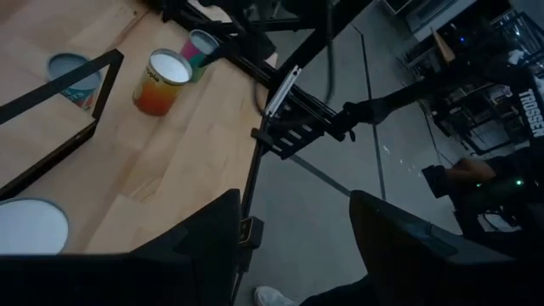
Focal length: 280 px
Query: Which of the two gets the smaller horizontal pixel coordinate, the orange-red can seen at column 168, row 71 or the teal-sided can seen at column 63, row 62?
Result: the teal-sided can
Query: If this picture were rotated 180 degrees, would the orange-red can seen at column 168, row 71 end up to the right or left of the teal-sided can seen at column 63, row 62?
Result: left
